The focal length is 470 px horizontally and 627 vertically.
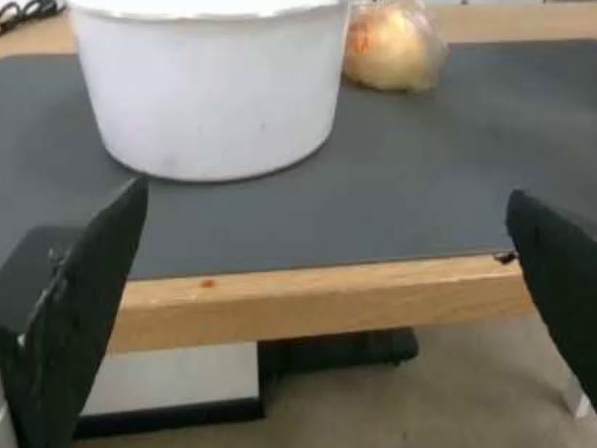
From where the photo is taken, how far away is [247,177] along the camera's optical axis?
0.331m

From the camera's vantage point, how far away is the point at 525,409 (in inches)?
47.43

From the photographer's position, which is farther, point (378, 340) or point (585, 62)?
point (378, 340)

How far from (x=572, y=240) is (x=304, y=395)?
1.184 meters

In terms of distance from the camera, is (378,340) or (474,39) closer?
(474,39)

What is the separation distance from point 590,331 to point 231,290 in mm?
186

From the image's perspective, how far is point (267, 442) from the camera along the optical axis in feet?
3.706

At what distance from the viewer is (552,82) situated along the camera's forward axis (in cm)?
49.9

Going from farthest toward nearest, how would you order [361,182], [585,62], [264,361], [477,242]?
[264,361] > [585,62] > [361,182] > [477,242]

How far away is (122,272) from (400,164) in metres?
0.272

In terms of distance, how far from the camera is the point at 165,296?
250 millimetres

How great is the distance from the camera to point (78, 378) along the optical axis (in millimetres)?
95

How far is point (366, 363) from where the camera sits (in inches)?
51.61

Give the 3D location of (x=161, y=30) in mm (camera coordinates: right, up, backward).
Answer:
(-80, 85, -269)

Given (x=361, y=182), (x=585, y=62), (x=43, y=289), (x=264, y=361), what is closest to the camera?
(x=43, y=289)

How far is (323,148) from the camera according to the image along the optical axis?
373 millimetres

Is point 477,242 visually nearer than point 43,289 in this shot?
No

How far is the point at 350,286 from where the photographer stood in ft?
0.847

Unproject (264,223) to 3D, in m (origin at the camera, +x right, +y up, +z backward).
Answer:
(-0.021, 0.001, -0.293)

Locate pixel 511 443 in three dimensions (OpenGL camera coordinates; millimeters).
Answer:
(507, -391, -1128)

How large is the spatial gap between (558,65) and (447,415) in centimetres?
81.2

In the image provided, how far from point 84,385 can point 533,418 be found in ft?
4.278

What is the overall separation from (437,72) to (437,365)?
0.961m
